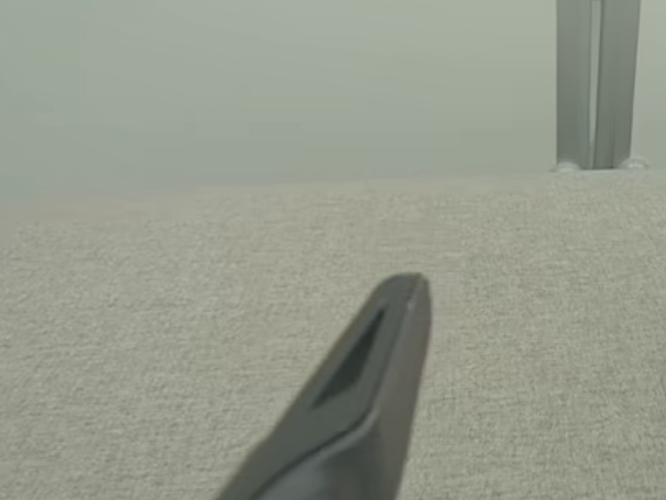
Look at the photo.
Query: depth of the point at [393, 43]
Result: 29.8 in from the camera.
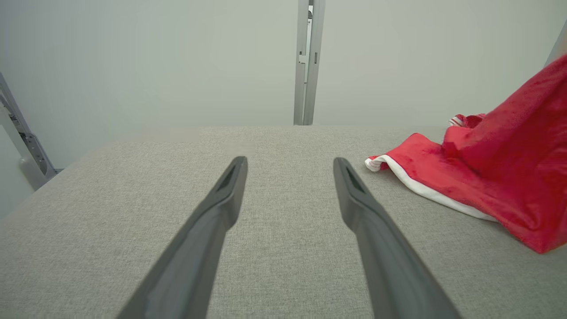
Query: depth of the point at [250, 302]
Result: 7.4 in from the camera.
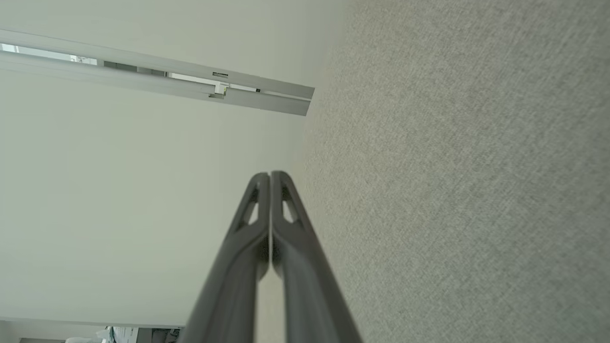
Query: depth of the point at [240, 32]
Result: 26.9 in from the camera.
